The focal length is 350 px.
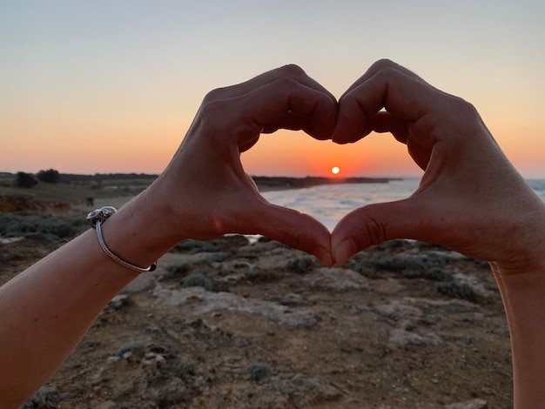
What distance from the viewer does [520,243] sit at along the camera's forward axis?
129cm

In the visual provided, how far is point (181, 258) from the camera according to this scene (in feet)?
38.2

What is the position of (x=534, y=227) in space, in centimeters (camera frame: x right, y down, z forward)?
(95, 8, 129)

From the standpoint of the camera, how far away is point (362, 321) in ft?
20.0

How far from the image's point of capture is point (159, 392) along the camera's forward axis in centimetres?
394

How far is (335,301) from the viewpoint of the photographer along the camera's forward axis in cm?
716

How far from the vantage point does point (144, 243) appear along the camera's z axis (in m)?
1.47

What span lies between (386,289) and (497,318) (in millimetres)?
2237

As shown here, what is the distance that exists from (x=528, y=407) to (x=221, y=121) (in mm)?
1639

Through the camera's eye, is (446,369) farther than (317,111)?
Yes

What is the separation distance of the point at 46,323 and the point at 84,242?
0.34m

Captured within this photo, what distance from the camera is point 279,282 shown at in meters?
8.63

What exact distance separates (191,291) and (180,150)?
21.4ft

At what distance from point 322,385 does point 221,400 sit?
3.82 ft

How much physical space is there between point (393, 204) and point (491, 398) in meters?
4.06

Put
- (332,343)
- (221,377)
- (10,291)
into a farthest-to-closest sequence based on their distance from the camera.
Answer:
(332,343) → (221,377) → (10,291)

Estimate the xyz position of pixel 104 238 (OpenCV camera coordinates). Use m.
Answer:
(-0.71, 0.15, 1.49)

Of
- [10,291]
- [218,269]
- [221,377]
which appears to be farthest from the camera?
[218,269]

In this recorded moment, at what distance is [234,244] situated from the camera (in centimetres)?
1513

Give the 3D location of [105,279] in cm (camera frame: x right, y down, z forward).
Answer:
(-68, 31, 143)

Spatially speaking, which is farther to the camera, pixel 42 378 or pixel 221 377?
pixel 221 377

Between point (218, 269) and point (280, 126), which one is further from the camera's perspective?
point (218, 269)

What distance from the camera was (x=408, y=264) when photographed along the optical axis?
9.83 metres
